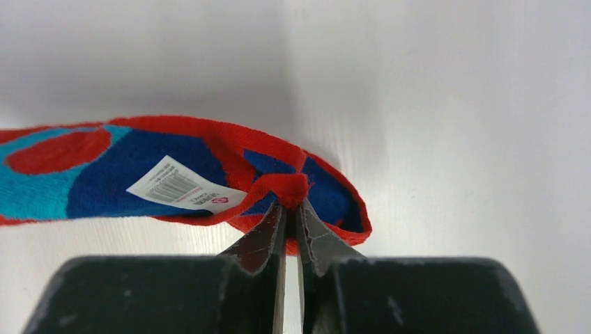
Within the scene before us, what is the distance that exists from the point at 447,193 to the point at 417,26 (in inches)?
6.50

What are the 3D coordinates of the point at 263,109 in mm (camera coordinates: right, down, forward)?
(-30, -56, 289)

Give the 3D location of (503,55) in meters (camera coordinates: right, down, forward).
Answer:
(0.196, -0.106, 0.280)

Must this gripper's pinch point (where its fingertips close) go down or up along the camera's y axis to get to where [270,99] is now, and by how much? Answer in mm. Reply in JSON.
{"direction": "up", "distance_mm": 82}

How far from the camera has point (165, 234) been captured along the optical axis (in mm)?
315

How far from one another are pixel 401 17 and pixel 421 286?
295mm

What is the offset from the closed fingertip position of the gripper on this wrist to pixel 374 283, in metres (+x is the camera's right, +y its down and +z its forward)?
(0.010, -0.004, -0.117)

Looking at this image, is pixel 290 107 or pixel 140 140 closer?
pixel 140 140

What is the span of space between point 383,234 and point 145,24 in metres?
0.31

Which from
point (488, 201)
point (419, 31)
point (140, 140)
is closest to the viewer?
point (140, 140)

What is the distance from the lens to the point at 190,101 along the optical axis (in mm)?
288

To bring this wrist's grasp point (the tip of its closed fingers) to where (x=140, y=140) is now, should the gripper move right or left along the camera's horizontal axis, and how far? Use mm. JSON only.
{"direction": "left", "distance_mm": 88}

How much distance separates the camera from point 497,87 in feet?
0.94

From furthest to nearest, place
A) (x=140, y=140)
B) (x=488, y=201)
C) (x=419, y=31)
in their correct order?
(x=488, y=201), (x=419, y=31), (x=140, y=140)

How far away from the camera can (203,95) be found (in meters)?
0.29

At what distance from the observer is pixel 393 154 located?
0.30m

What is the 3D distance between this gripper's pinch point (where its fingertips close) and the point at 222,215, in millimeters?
53

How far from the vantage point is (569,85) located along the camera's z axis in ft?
0.94

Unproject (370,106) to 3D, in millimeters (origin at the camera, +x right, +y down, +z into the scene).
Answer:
(73, -60, 288)

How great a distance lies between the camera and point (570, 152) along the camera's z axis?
0.30 m

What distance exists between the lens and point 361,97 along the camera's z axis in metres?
0.29

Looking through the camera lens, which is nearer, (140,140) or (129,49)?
(140,140)

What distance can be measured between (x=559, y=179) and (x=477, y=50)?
0.522 ft

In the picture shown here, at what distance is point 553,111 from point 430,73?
0.421 ft

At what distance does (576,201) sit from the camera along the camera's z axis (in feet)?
1.01

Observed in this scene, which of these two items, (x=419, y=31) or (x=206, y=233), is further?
(x=206, y=233)

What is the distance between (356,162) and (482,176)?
13.0cm
